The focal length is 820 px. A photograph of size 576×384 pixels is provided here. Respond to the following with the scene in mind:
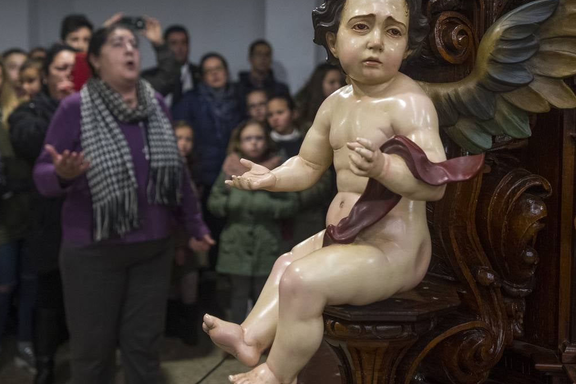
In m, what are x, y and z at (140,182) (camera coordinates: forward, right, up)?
(2.93, -0.53, 0.04)

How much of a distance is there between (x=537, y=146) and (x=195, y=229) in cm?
172

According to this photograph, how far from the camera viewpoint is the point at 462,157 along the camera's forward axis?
4.23ft

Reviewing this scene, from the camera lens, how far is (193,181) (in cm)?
432

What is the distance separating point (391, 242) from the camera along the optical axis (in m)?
1.37

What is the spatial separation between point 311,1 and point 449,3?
5.15 m

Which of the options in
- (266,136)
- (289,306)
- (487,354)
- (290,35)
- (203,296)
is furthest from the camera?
(290,35)

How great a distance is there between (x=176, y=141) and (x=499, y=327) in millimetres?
1756

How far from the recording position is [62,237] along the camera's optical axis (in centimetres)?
335

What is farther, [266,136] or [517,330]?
[266,136]

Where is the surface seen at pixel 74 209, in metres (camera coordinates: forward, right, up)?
(2.85, -0.75, -0.06)

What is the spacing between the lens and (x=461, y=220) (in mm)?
1664

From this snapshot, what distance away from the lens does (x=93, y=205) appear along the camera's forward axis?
9.18 ft

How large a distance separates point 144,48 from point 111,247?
450cm

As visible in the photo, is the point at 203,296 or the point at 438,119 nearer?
the point at 438,119

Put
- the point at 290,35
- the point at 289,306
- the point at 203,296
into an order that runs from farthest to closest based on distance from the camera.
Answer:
the point at 290,35, the point at 203,296, the point at 289,306

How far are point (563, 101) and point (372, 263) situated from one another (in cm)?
43

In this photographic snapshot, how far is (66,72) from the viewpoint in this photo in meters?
3.63

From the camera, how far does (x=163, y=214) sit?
2987mm

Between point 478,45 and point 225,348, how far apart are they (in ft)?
2.37

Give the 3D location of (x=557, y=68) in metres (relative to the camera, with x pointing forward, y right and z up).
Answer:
(1.40, 0.46, 0.21)

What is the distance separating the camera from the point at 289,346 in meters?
1.33
